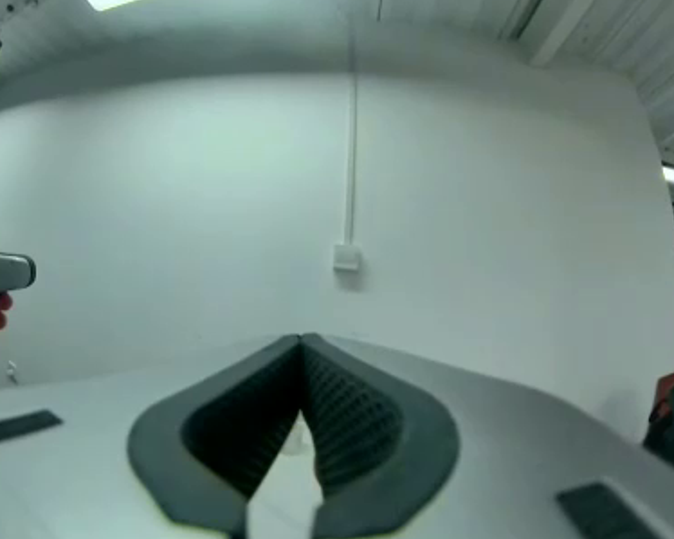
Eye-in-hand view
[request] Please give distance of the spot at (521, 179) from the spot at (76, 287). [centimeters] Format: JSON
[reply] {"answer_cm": 210.2}
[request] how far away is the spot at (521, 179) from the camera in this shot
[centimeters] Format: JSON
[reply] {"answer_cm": 106.7}
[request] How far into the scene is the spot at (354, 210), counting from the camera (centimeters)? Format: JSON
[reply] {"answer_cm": 103.4}
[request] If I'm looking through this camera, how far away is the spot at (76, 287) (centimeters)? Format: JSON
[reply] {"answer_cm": 97.2}
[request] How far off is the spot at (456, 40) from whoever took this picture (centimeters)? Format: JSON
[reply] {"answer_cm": 110.9}
